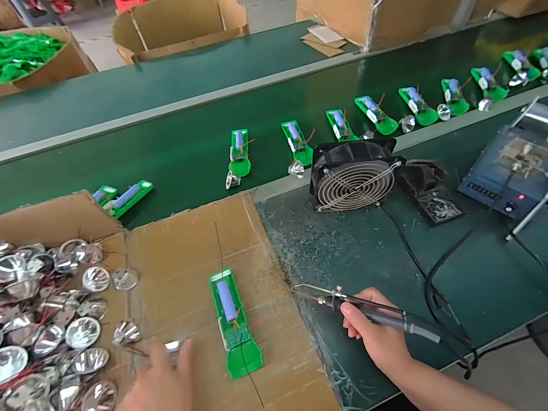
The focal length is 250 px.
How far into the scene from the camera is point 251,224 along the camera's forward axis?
505mm

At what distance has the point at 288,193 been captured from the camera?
539mm

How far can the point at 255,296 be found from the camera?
0.423 meters

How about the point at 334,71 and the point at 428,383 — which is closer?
the point at 428,383

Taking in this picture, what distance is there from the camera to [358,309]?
34.4cm

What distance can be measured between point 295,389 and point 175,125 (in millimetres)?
884

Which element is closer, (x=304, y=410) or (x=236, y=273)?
(x=304, y=410)

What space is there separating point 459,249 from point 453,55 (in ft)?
2.322

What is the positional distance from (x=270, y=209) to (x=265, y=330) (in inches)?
9.29

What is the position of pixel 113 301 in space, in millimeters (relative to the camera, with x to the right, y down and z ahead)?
(-276, 165, 425)

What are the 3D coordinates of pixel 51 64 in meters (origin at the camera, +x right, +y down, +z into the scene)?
(-0.803, -0.510, 0.890)

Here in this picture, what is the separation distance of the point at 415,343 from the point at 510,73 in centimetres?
69.1

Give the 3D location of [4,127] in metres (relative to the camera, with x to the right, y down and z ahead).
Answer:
(-0.965, -0.279, 0.883)

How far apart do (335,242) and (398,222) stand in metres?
0.133

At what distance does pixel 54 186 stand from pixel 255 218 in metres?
0.987

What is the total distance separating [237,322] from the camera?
38.1 centimetres

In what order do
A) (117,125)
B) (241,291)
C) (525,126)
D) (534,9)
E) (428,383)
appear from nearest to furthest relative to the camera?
1. (428,383)
2. (241,291)
3. (525,126)
4. (534,9)
5. (117,125)

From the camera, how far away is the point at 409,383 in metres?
0.312

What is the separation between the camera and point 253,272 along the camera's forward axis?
0.449 meters

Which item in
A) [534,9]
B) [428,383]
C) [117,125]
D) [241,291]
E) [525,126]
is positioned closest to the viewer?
[428,383]

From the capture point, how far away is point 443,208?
48.0cm

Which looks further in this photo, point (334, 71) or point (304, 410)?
point (334, 71)

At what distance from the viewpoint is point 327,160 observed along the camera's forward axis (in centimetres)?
42.3
